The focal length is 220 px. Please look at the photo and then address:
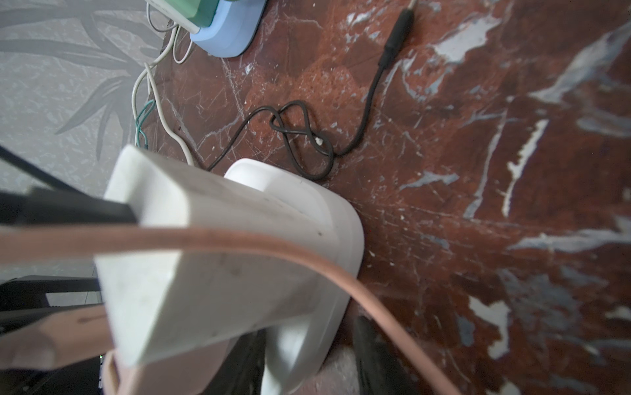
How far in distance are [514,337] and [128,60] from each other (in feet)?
2.274

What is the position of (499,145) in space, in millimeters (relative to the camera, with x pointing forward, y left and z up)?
(80, -70, 18)

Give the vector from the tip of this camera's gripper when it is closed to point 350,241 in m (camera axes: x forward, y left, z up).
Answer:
(0.002, -0.020, 0.033)

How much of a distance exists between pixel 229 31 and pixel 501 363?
0.854 ft

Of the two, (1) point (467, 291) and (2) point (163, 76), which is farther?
(2) point (163, 76)

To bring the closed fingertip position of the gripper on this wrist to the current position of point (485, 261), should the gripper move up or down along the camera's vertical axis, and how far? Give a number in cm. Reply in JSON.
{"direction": "up", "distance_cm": 3.0}

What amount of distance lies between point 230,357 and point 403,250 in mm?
75

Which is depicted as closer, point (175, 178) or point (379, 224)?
point (175, 178)

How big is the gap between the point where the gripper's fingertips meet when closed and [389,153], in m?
0.082

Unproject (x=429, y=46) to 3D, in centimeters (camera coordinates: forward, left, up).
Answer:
(10.3, -5.6, 6.6)

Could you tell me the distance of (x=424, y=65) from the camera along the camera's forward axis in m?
0.103

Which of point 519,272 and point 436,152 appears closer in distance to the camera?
point 519,272

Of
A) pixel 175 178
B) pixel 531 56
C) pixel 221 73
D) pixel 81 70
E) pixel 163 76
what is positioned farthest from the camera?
pixel 81 70

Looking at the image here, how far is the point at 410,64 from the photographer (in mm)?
107

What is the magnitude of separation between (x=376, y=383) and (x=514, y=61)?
0.372ft

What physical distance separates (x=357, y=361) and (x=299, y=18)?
0.208 meters

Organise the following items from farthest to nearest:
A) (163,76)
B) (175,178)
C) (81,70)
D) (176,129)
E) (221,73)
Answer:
(81,70)
(163,76)
(176,129)
(221,73)
(175,178)

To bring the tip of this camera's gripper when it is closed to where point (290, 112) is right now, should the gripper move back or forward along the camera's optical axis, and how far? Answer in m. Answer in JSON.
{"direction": "forward", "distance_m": 0.066}

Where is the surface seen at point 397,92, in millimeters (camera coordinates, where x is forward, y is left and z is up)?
(109, -44, 48)

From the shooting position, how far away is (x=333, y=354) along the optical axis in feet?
0.355

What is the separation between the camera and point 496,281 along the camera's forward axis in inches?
2.95

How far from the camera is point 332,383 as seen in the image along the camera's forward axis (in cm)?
10.6

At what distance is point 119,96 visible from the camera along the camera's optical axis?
1.596 feet

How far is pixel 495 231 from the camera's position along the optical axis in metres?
0.077

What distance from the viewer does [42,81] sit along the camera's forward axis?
1.343 feet

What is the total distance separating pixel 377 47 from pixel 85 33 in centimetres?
60.6

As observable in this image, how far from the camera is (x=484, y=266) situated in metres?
0.078
